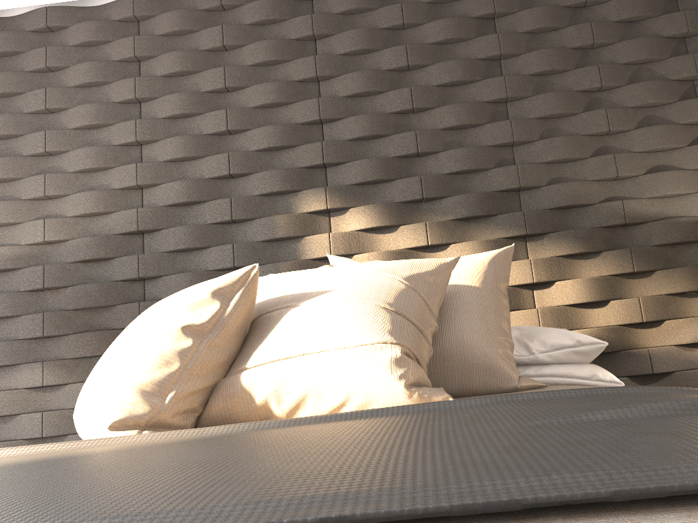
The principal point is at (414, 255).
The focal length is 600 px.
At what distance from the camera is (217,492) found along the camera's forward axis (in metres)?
0.52

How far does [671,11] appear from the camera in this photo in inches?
103

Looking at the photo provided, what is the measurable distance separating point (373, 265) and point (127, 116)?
1.69 meters

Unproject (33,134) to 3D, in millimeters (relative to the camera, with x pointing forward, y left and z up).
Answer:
(2613, 1661, 528)

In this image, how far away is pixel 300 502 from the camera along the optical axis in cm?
47

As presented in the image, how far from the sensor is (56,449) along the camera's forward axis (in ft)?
3.36

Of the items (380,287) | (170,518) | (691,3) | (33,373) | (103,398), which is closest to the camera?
(170,518)

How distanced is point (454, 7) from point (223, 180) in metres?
1.27

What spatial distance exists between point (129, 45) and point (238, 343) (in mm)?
1891

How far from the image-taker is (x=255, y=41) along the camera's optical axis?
105 inches

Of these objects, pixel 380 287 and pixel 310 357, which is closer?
pixel 310 357

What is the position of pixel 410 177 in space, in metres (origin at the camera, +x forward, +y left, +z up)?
(2.49, 0.02, 0.33)

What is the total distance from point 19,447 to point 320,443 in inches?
25.8

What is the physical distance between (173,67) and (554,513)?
2669 millimetres

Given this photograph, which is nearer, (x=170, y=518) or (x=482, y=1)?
(x=170, y=518)

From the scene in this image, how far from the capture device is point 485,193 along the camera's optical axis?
8.09 ft

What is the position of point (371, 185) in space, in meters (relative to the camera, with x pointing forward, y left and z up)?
(2.53, 0.18, 0.30)

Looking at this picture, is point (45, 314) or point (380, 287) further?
point (45, 314)

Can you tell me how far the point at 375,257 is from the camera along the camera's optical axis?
2.43 meters

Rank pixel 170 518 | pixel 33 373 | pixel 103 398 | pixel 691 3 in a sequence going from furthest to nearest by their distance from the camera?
pixel 691 3 > pixel 33 373 > pixel 103 398 > pixel 170 518

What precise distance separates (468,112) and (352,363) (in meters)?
1.52

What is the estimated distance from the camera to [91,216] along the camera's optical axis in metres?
2.56

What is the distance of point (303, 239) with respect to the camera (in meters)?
2.48
